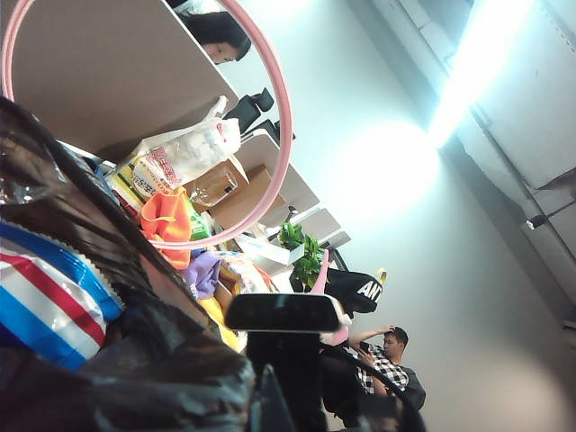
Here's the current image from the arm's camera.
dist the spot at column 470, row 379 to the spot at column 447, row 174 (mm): 2384
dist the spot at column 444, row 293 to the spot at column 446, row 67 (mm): 2499
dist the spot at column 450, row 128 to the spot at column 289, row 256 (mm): 3759
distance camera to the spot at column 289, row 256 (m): 1.518
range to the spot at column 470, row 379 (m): 4.665
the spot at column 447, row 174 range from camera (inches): 194.7
